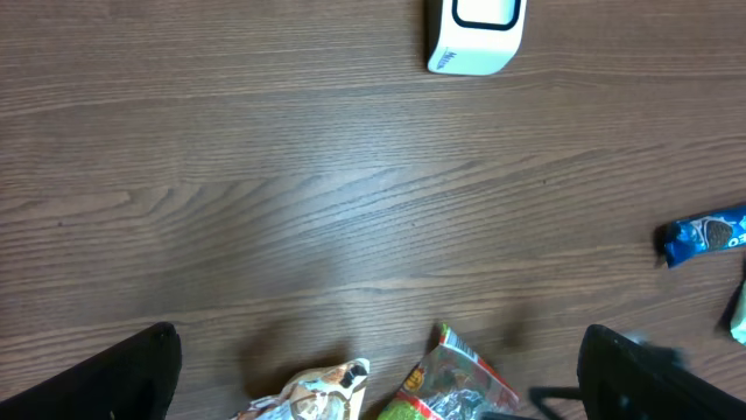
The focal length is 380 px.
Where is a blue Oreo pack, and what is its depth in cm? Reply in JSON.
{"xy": [713, 232], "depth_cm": 47.5}
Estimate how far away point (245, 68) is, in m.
0.40
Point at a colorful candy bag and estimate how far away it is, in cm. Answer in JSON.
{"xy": [455, 390], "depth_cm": 41.0}
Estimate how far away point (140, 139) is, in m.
0.37
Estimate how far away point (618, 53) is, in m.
0.49
